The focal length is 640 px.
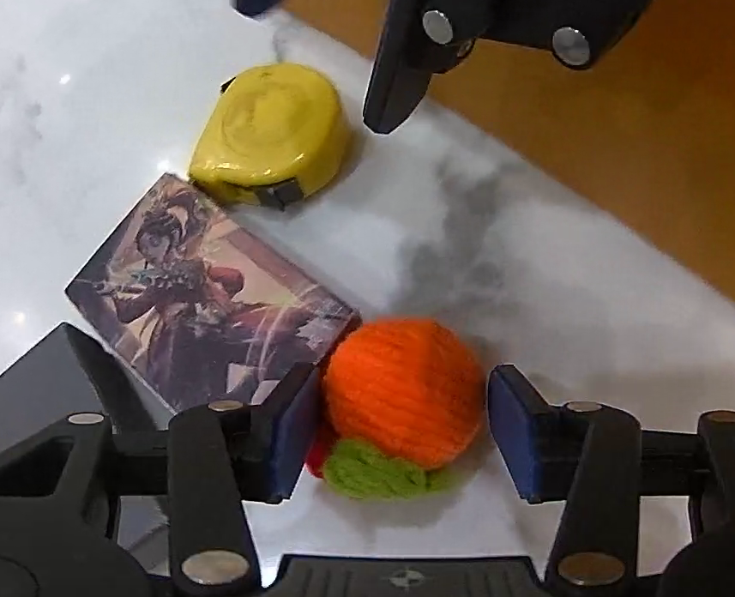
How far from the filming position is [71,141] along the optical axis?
0.267m

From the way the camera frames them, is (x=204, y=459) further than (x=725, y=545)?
Yes

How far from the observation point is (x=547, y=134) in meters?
0.186

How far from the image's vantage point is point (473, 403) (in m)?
0.156

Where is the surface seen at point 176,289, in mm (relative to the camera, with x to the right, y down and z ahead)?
(-62, -2, 201)

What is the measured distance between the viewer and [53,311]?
0.236m

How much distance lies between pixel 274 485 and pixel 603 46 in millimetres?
93

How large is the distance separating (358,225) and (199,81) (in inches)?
4.18

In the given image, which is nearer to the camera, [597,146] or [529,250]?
[597,146]

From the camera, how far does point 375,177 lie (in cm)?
23.1

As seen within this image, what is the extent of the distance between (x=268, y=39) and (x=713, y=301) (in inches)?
8.34

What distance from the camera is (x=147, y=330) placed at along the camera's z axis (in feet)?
0.645

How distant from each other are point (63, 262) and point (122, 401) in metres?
0.080

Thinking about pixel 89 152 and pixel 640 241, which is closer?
pixel 640 241

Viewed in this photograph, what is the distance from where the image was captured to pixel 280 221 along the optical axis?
23.2 centimetres

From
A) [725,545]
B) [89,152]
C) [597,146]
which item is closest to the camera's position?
[725,545]

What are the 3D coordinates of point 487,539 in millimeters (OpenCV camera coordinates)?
(35, 73, 182)

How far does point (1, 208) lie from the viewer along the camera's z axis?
261mm

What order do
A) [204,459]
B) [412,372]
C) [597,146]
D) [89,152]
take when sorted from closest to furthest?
[204,459]
[412,372]
[597,146]
[89,152]

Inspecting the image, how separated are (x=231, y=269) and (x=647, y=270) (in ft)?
0.447

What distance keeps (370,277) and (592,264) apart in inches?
2.96

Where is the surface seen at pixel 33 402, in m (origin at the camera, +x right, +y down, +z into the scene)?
(-0.108, 0.036, 0.186)

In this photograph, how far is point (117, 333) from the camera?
19.8 centimetres
